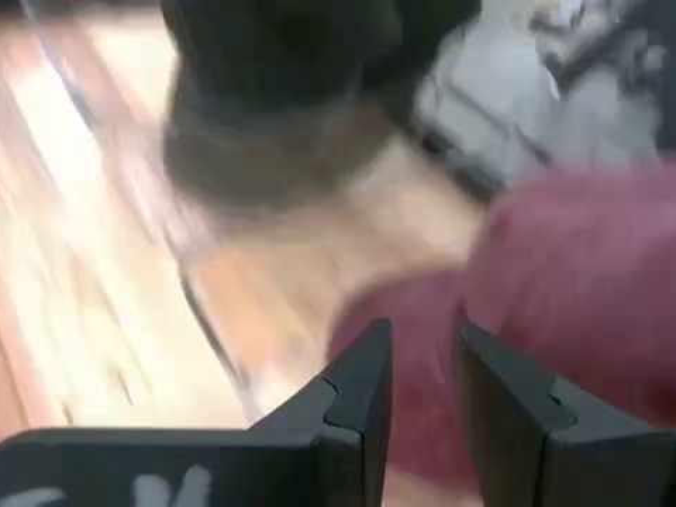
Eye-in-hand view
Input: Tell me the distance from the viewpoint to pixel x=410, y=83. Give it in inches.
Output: 12.3 in
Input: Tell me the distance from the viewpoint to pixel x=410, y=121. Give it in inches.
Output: 14.0 in
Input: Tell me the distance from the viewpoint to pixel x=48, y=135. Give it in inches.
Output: 14.7 in
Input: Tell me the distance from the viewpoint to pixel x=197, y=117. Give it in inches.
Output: 12.6 in
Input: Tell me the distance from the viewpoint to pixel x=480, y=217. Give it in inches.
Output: 14.0 in
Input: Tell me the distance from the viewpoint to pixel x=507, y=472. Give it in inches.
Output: 2.7 in
